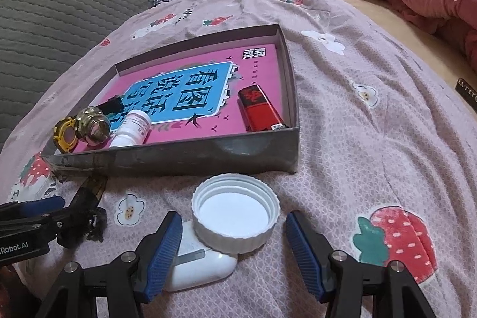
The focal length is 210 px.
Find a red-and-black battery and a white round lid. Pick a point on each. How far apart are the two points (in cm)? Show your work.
Red-and-black battery: at (261, 117), depth ≈ 14.9 cm
White round lid: at (236, 210), depth ≈ 11.5 cm
Difference in the image plane ≈ 6.2 cm
Depth difference = 14.9 − 11.5 = 3.4 cm
Straight-line distance = √(difference in the image plane² + depth difference²) = √(6.2² + 3.4²) = 7.1 cm
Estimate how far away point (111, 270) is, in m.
0.062
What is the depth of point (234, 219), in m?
0.110
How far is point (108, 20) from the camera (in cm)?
73.7
